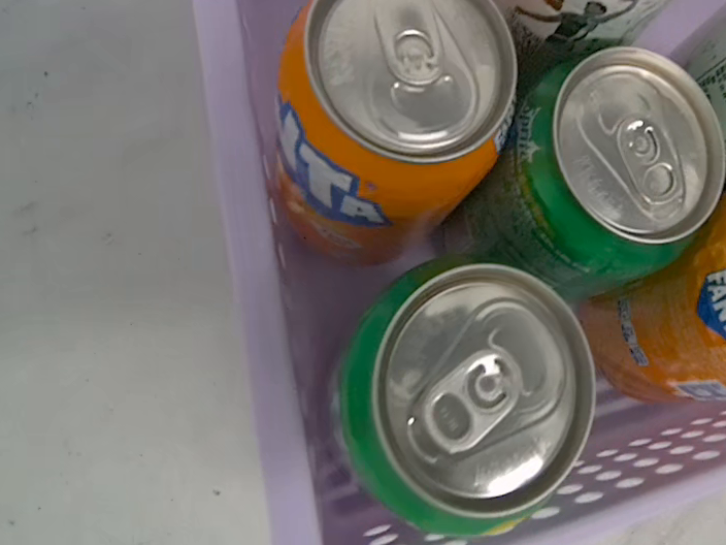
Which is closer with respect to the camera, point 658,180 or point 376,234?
point 658,180

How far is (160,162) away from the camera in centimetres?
27.4

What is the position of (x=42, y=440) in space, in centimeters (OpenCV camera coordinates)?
(-9.7, 4.8, 25.8)

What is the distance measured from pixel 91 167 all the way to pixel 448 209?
0.140 metres

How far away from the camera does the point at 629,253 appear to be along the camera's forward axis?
0.582ft

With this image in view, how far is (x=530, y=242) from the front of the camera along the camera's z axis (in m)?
0.194

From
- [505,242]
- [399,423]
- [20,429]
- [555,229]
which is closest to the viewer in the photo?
[399,423]

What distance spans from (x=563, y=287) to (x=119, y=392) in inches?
6.05

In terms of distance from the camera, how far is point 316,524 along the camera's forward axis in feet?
0.605

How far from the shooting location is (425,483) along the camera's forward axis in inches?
6.35

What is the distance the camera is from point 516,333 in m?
0.164

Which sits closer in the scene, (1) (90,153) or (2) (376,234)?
(2) (376,234)

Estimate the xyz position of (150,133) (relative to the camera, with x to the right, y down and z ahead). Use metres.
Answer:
(-0.073, -0.049, 0.275)

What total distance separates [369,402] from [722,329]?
0.102 metres

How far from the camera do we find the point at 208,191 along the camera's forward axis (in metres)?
0.275

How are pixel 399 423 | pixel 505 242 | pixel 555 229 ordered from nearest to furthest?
pixel 399 423 < pixel 555 229 < pixel 505 242

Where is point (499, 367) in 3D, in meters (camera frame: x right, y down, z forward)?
(0.034, 0.021, 0.164)

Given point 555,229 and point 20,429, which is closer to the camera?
point 555,229

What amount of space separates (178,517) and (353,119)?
6.00 inches

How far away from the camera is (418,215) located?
0.196 meters

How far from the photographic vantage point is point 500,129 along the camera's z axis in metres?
0.176

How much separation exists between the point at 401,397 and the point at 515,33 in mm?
111
